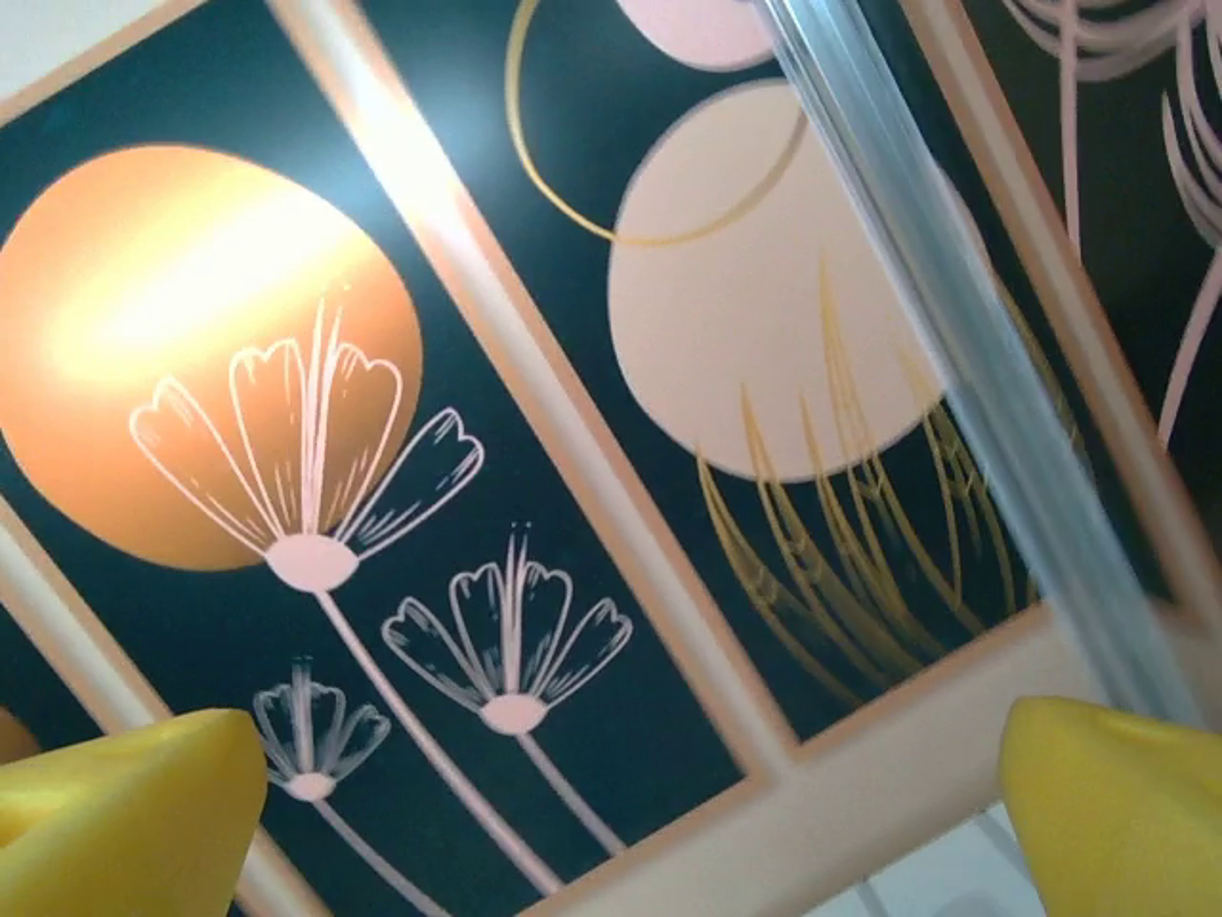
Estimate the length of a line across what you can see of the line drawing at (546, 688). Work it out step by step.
Real size ≈ 11.9 cm
Edge pixels: (504, 735), (618, 612)
Size in the image = √((618 - 504)² + (735 - 612)²) = 168 px
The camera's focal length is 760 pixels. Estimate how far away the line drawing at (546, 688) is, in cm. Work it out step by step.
Distance from the camera = focal length · real size / size in the image = 760 · 11.9 / 168 = 53.8 cm
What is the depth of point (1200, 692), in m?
0.49
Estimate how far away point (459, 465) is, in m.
0.50
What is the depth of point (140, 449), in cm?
47.7
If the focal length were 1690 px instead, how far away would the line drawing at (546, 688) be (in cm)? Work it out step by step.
Distance from the camera = focal length · real size / size in the image = 1690 · 11.9 / 168 = 119.7 cm
